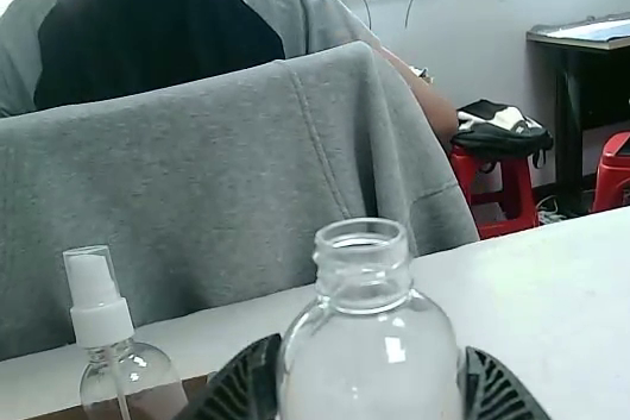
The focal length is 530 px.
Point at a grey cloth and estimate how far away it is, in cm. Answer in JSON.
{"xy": [207, 180], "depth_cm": 45.7}
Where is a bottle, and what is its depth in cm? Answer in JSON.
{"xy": [369, 382], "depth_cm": 11.7}
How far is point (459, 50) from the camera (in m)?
2.203
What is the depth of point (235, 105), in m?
0.437
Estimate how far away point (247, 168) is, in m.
0.462
